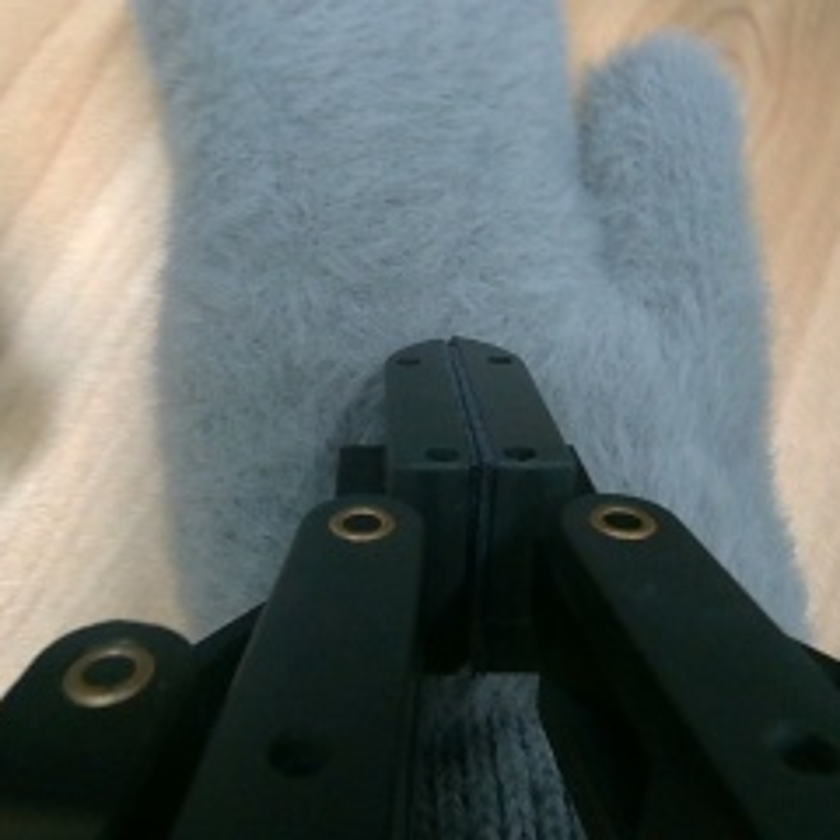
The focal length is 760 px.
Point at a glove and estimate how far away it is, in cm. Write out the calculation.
Pixel: (407, 211)
Edges: (162, 316), (761, 316)
Apparent size = 761 - 162 = 599 px
Physical size ≈ 10.2 cm
Distance from the camera = focal length * physical size / apparent size = 760 * 10.2 / 599 = 12.9 cm
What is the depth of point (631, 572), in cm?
6.7
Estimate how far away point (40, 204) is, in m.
0.14
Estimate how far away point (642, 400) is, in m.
0.12
